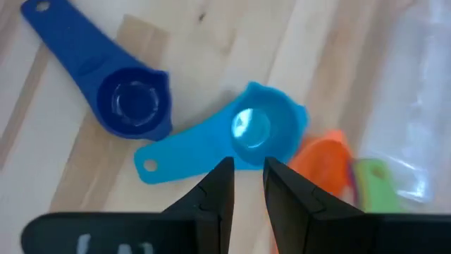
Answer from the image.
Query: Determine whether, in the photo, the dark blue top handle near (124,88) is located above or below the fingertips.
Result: Above.
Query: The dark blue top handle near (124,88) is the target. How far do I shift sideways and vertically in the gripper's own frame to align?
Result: 9.0 centimetres to the left / 2.2 centimetres up.
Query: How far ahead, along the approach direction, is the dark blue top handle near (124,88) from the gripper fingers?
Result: Around 7.9 centimetres.
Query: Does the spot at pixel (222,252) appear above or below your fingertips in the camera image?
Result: Below.
